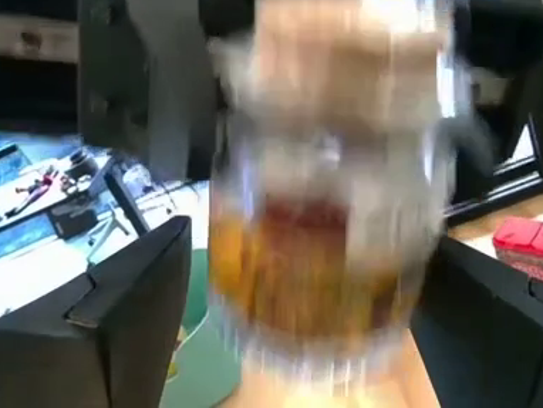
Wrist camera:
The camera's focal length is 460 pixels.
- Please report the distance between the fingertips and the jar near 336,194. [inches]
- 1.7 inches.
